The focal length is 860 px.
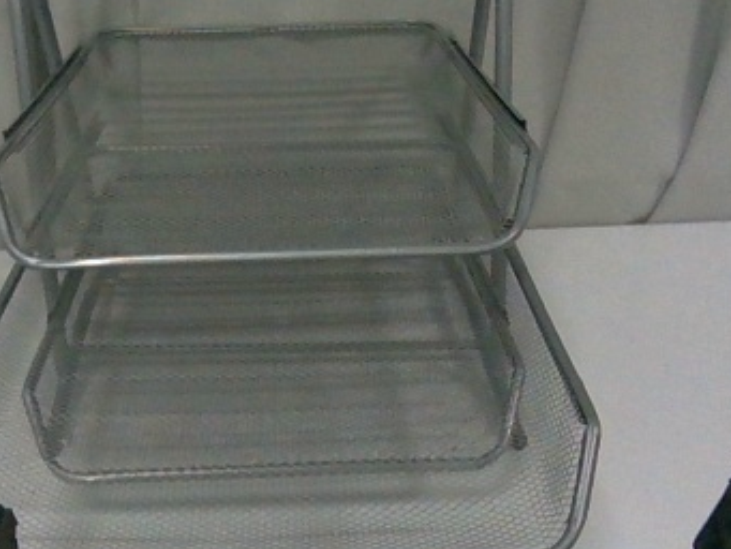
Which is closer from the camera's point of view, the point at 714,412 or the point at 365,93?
the point at 714,412

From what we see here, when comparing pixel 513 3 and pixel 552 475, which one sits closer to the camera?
pixel 552 475

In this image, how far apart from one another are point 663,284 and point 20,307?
0.498 metres

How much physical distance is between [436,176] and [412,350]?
12.2cm

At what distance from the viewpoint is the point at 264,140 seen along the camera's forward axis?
2.301ft

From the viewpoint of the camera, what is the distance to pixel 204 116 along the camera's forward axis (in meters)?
0.685

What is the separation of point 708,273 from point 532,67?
0.716 ft

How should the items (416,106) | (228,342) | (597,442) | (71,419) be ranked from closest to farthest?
(597,442) → (71,419) → (228,342) → (416,106)

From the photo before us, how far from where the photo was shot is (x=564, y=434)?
13.88 inches

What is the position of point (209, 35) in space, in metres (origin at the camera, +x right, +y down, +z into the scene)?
(-0.120, -0.183, 0.651)

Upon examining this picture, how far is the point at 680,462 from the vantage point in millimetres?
519

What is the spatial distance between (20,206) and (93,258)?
0.303 feet

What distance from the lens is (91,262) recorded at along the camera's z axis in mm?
382

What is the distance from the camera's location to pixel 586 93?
71.4 cm

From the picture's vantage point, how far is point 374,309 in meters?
0.651

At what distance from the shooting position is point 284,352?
0.598 metres

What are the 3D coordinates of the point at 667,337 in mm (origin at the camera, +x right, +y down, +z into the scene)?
(215, 46, 639)

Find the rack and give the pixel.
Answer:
[262, 251]
